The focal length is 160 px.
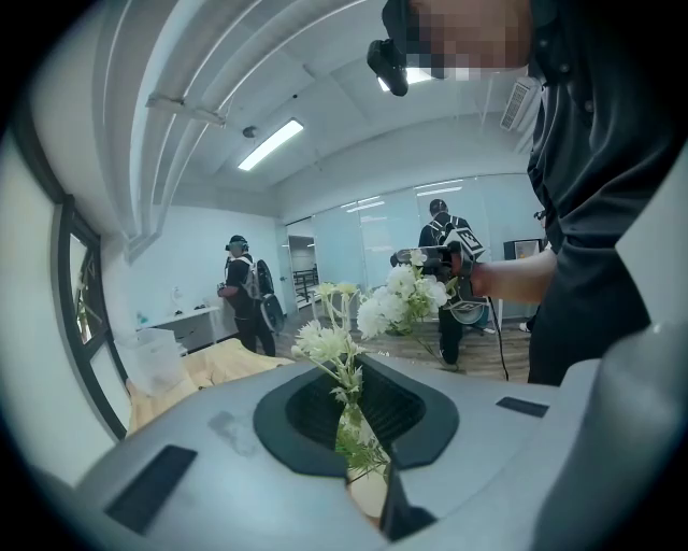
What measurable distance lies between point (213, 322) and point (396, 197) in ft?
12.551

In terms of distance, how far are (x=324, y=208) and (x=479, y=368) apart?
3568 mm

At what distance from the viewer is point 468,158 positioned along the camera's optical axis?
1.921 m

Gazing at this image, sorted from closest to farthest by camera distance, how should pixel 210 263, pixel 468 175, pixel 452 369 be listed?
pixel 452 369, pixel 468 175, pixel 210 263

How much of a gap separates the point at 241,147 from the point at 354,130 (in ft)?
6.059

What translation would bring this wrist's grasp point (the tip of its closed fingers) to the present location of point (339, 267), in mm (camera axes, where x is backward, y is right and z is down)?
(-3245, -171, -188)

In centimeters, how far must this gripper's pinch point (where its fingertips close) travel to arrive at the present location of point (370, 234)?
300.0

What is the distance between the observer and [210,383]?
1.665ft

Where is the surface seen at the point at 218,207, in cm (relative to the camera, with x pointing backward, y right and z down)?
(-244.8, -238.5, -124.4)

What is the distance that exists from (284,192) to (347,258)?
2276 mm

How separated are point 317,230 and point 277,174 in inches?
61.37

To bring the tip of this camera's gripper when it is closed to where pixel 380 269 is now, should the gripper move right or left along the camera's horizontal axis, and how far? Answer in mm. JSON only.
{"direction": "right", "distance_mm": 603}

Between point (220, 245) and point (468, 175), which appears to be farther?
point (220, 245)

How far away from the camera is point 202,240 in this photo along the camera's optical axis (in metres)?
2.195

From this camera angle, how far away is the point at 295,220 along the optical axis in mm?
3574

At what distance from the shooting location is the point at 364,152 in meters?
2.604

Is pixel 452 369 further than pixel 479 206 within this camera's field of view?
No

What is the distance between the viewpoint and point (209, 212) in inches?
90.32

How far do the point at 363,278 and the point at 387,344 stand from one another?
4.565 feet

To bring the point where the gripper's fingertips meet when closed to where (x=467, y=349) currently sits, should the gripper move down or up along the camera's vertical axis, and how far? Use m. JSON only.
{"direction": "down", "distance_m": 0.882}

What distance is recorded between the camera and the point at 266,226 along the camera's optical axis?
3327 millimetres

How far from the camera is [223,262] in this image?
8.130 ft

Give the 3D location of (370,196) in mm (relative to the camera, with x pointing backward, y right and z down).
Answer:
(-2774, 422, -1407)

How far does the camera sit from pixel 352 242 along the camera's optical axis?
124.30 inches

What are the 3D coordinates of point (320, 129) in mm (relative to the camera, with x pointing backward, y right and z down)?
(-2082, -417, -2304)

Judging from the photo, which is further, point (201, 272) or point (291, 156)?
point (291, 156)

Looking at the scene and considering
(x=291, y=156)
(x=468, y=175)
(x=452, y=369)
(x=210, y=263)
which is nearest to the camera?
(x=452, y=369)
